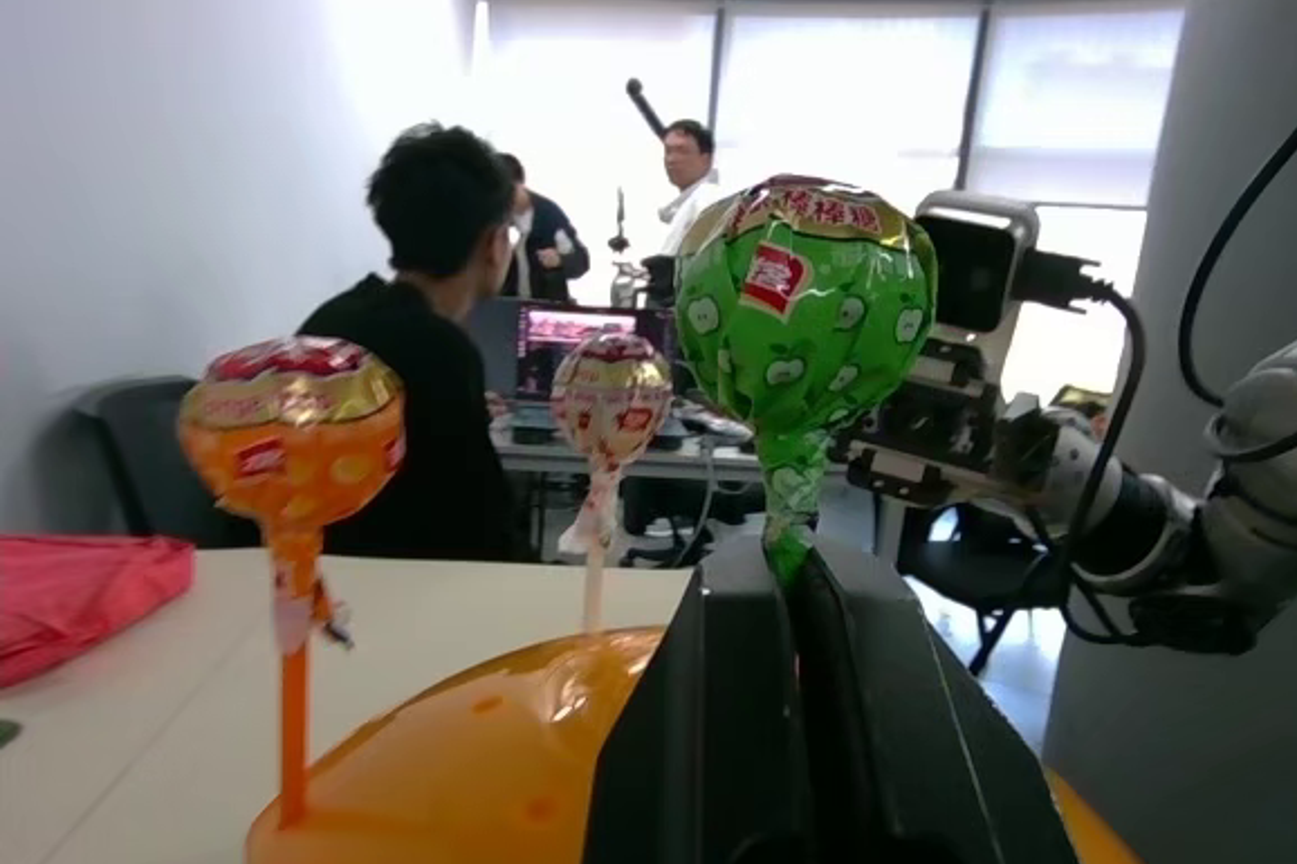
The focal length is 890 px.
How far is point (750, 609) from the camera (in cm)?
7.9
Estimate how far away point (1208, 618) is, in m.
0.415
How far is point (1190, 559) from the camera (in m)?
0.416
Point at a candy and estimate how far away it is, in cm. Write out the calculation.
Location: (802, 308)
Edges: (676, 304), (869, 410)
Span in the image = sqrt((869 - 676)^2 + (410 - 304)^2) = 220 px
Physical span ≈ 2.5 cm
Depth = focal length * physical span / span in the image = 890 * 2.5 / 220 = 10.1 cm
